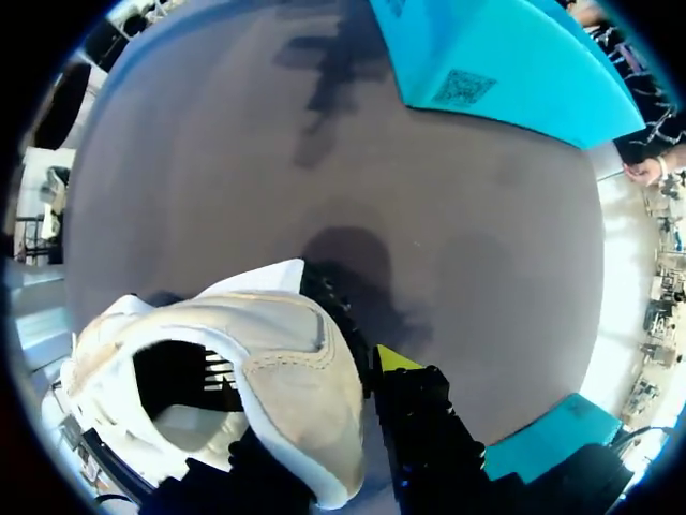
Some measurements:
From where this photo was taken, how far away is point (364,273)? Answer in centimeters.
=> 16.8
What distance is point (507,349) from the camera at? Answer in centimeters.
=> 18.4
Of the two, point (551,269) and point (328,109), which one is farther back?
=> point (551,269)
